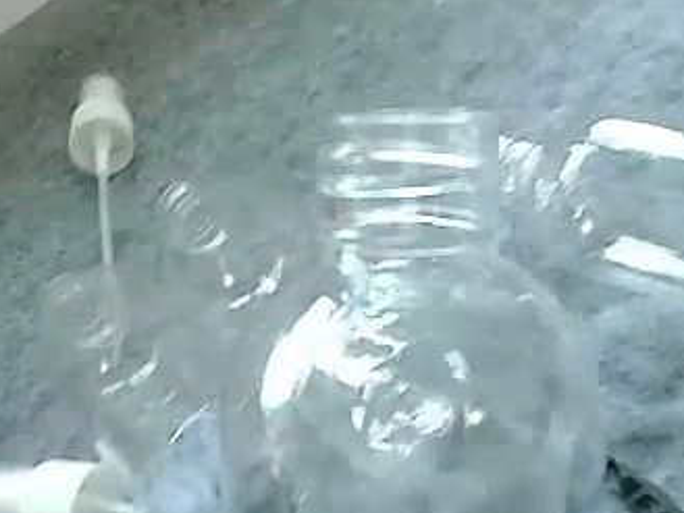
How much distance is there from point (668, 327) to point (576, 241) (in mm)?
38

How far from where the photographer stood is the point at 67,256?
319 millimetres

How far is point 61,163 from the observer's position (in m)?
0.361

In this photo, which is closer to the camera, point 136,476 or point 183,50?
point 136,476

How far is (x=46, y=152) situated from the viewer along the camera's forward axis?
14.49 inches

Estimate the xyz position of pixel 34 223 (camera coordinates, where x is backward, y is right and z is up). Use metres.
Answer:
(-0.339, -0.111, 0.012)

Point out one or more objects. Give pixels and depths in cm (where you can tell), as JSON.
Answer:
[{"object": "uncapped clear bottle", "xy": [427, 387]}, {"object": "long tube", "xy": [100, 127], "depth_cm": 33.5}]

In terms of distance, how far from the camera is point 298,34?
14.56 inches

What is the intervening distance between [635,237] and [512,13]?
11.8cm

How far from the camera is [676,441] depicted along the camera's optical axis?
0.675 ft

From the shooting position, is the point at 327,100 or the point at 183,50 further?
the point at 183,50

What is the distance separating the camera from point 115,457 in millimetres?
251

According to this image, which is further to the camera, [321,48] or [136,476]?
[321,48]

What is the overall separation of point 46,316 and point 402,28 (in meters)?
0.163

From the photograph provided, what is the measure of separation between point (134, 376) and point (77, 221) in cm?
8.4

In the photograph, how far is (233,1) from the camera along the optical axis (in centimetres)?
40.2

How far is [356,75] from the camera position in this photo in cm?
34.0

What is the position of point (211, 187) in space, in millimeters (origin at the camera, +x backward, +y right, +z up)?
(-321, -44, 23)
